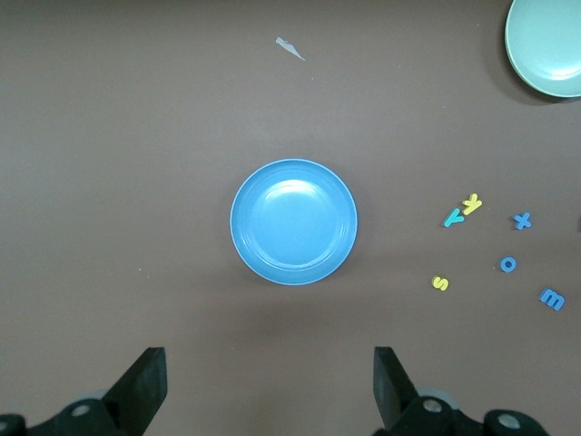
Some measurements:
the 3d offset from hand to the blue plate at (293, 215) in hand frame
In inches, please. Tell me briefly. -> Approximately 0.4 inches right, 1.5 inches up and 16.0 inches forward.
